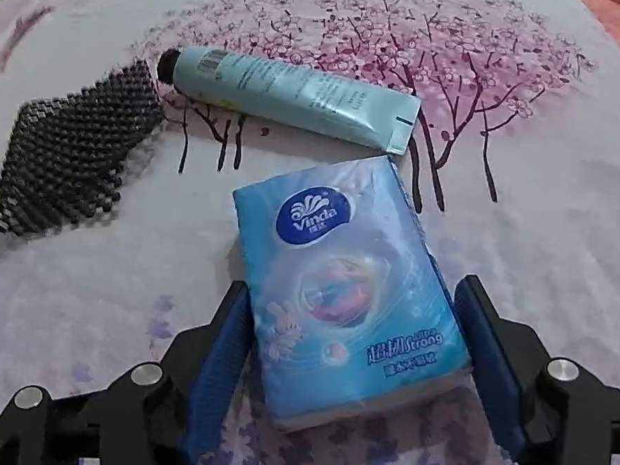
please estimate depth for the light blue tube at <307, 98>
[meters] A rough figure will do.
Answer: 0.15 meters.
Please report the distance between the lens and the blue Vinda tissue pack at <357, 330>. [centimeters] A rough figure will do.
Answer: 9 centimeters.
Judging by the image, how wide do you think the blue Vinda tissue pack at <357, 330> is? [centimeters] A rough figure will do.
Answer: 5 centimeters.
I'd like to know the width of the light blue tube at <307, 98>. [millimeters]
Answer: 22 millimeters.
